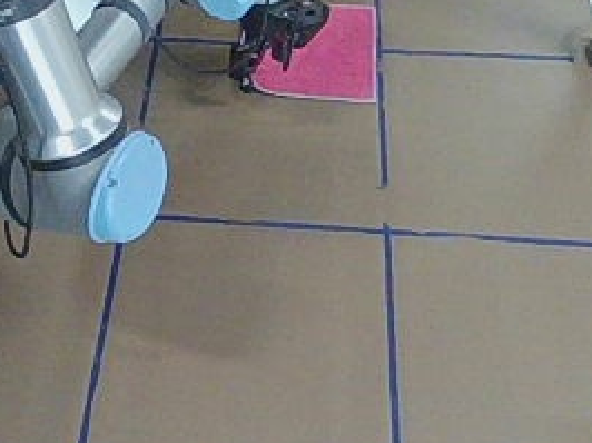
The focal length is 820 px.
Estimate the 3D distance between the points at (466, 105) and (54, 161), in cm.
83.6
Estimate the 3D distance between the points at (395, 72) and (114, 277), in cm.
62.1
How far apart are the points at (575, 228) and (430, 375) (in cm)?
35.2
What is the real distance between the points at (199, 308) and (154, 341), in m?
0.081
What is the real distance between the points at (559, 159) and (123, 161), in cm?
81.6
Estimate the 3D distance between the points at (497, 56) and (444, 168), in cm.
29.0
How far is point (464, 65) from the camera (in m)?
1.447
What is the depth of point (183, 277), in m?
1.188
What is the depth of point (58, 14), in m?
0.741
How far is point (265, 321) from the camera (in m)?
1.148
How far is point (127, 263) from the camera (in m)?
1.197
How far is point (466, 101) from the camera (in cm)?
139.3
